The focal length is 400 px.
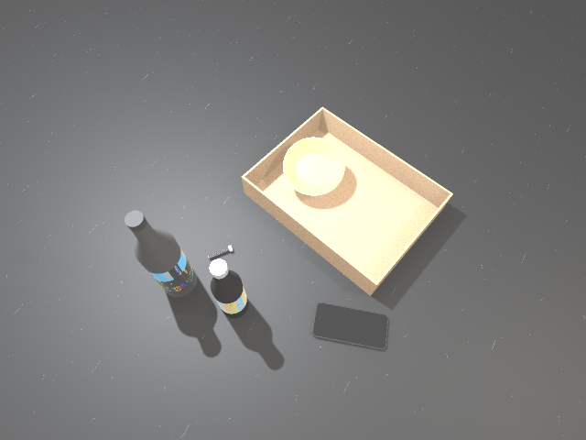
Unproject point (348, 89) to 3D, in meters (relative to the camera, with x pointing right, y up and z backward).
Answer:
(0.165, 0.389, -1.183)

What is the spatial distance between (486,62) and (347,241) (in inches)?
30.60

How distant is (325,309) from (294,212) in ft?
0.832

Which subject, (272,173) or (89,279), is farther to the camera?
(272,173)

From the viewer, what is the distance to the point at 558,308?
878 millimetres

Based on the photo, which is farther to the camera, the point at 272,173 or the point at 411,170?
the point at 272,173

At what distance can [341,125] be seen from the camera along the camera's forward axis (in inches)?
40.78

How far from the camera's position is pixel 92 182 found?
40.31 inches

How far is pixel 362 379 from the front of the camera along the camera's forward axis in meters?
0.806

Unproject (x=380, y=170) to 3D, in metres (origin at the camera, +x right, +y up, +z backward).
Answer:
(0.230, 0.131, -1.044)

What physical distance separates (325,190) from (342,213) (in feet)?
0.249

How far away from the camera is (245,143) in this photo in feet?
3.564

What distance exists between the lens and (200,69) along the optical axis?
121.9cm

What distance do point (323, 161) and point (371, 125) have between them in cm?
22.9

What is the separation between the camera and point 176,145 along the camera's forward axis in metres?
1.082

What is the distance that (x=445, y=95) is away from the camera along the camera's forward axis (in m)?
1.173

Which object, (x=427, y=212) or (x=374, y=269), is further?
(x=427, y=212)
